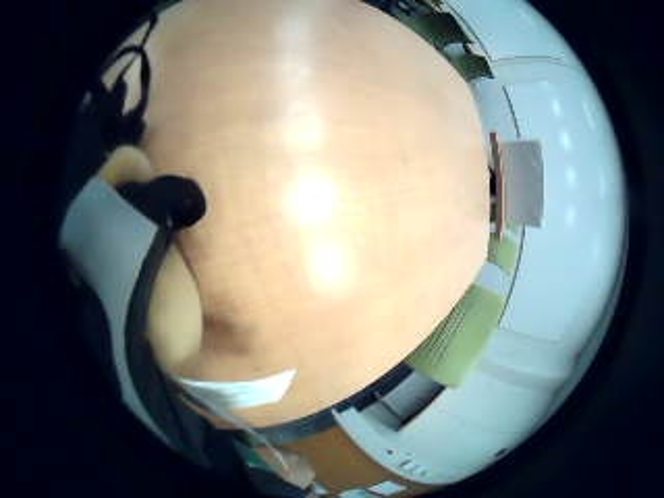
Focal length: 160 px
the point at x=434, y=268/the point at x=416, y=181 farther from lens - The point at x=434, y=268.
sensor-to-point at x=256, y=368 distance - 4 cm.
distance camera to the point at x=351, y=370 - 7 cm.
closer to camera (the point at x=461, y=245 vs the point at x=343, y=372) - The point at x=343, y=372.
the point at x=411, y=301 camera distance - 8 cm.
the point at x=434, y=268–the point at x=343, y=372 distance - 8 cm.
point-to-point distance the point at x=416, y=181–the point at x=461, y=245 - 8 cm.
